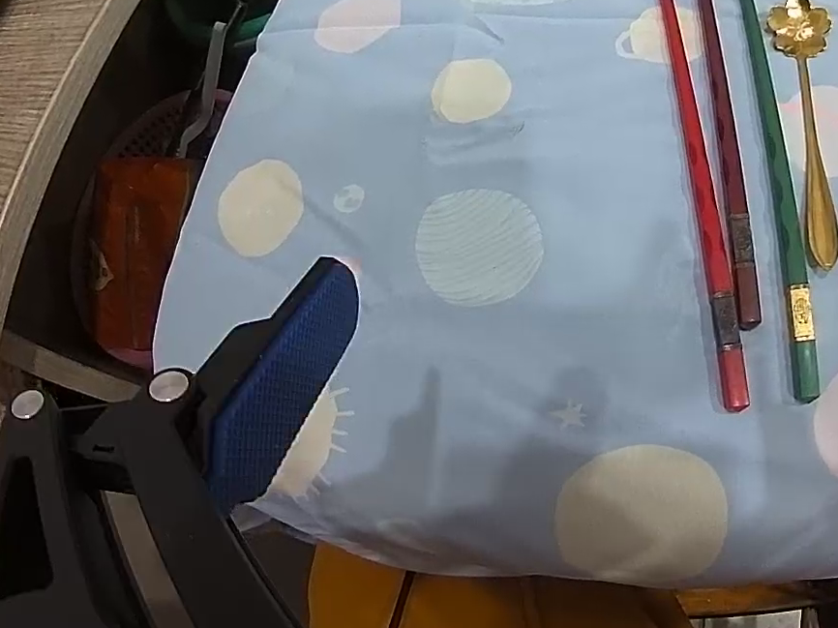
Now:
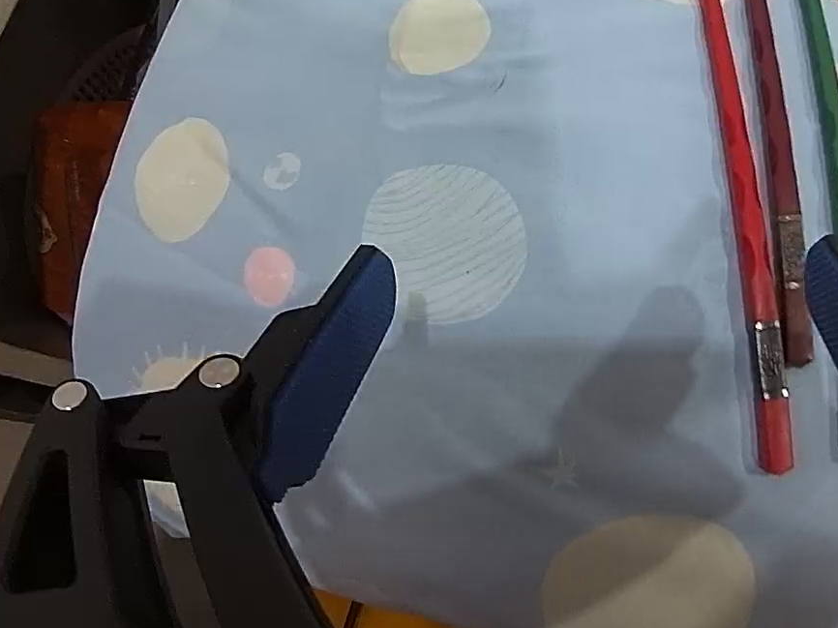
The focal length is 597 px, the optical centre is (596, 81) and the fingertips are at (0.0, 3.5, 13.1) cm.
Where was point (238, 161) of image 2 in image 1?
[310, 192]
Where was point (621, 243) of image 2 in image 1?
[612, 242]
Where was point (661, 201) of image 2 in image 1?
[642, 210]
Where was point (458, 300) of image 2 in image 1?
[487, 288]
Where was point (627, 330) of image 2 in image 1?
[618, 306]
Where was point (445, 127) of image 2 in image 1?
[477, 162]
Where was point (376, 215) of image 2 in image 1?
[426, 229]
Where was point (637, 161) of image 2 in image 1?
[623, 181]
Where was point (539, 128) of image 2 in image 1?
[549, 161]
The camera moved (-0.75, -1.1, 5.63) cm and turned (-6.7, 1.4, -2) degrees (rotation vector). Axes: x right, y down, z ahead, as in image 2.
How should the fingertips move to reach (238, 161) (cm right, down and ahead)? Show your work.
In image 1: (310, 192)
Lens distortion: too large to triangulate
Depth ≈ 17.3 cm
Right of the camera ≈ -12.0 cm
Down from the camera ≈ 2.7 cm
Offset = (right, down, depth) - fingertips = (-12.0, 2.7, 17.3) - (0.0, 3.5, 13.1) = (-12.0, -0.8, 4.2) cm
Is that point where the fingertips would close? no
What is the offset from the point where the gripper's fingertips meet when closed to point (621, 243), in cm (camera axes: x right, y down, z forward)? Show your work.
In image 1: (612, 242)
Lens distortion: small
With the camera's turn undone = (612, 242) rotated by (6.7, -1.4, 2) degrees = (593, 169)
Parallax in y = 169 - 243 = -74 px
Pixels from centre = 169 - 81 = 88 px
Depth = (focal length · move down - pixels from centre · move ahead) / parallax = (597 · (-1.1) - 88 · 5.63) / (-74) = (-656.7 - 495.44) / (-74) = -1152.14 / (-74) = 15.6 cm
Right of the camera = (x - centre x) · depth / focal length = (621 - 596) · 15.6 / 597 = 0.7 cm
Down from the camera = (y - centre y) · depth / focal length = (243 - 81) · 15.6 / 597 = 4.2 cm
Offset = (right, down, depth) - fingertips = (0.7, 4.2, 15.6) - (0.0, 3.5, 13.1) = (0.7, 0.7, 2.5) cm
Is that point where the fingertips would close? no
